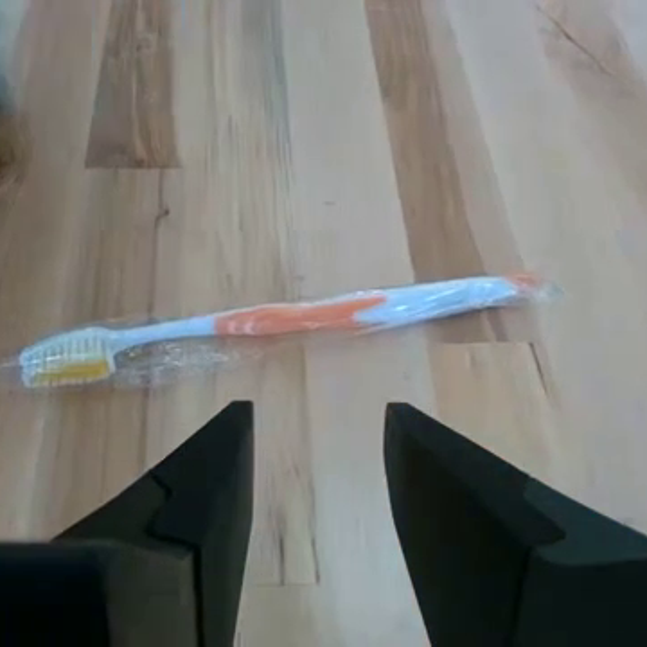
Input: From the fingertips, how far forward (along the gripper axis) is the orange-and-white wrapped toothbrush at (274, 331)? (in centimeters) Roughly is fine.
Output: 10cm.
